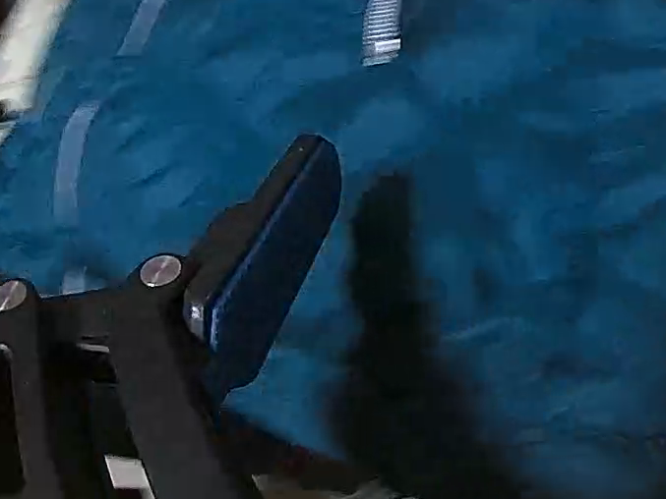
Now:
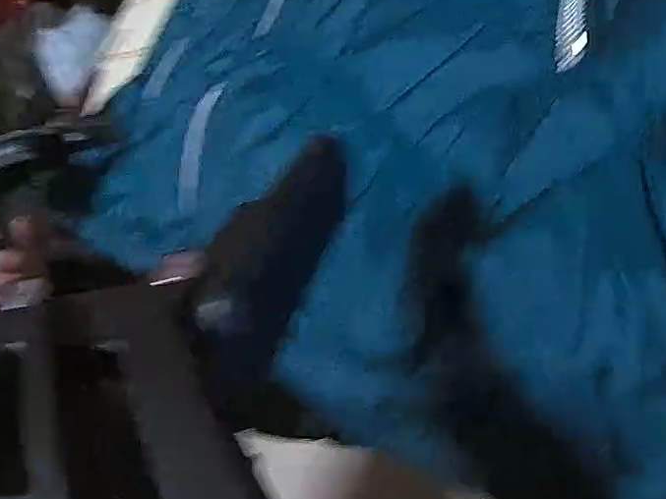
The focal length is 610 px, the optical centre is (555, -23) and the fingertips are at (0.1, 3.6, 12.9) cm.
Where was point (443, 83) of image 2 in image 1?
[280, 83]
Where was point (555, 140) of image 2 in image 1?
[369, 126]
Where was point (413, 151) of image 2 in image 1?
[255, 140]
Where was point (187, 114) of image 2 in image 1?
[59, 129]
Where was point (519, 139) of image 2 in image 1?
[338, 127]
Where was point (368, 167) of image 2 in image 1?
[222, 159]
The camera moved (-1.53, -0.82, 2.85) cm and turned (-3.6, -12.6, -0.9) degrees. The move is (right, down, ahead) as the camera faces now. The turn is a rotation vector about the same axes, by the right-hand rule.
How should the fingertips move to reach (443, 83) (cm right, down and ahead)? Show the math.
In image 1: (280, 83)
Lens distortion: too large to triangulate
Estimated depth: about 15.3 cm
Right of the camera = (x - centre x) * depth / focal length = (443 - 555) * 15.3 / 610 = -2.8 cm
Down from the camera = (y - centre y) * depth / focal length = (83 - (-23)) * 15.3 / 610 = 2.7 cm
Offset = (right, down, depth) - fingertips = (-2.8, 2.7, 15.3) - (0.1, 3.6, 12.9) = (-2.9, -0.9, 2.4) cm
Would closing now pinch that exact spot? no
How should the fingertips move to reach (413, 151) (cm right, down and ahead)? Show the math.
In image 1: (255, 140)
Lens distortion: too large to triangulate
Estimated depth: about 14.1 cm
Right of the camera: about -3.4 cm
Down from the camera: about 4.2 cm
Offset = (right, down, depth) - fingertips = (-3.4, 4.2, 14.1) - (0.1, 3.6, 12.9) = (-3.5, 0.6, 1.2) cm
Would closing now pinch that exact spot? maybe
